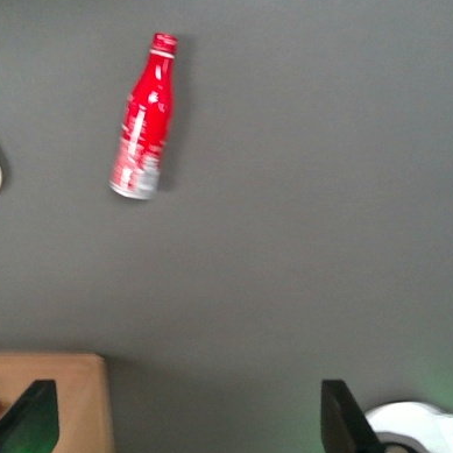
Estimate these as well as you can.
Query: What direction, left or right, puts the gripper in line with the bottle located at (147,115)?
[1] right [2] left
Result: 2
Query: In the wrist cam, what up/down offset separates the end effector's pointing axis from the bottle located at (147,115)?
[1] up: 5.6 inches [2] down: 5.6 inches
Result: 1
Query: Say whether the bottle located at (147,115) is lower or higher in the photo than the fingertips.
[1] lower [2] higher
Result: 2
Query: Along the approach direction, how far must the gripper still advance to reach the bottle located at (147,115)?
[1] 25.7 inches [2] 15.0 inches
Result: 2
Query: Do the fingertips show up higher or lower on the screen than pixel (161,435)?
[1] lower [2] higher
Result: 2
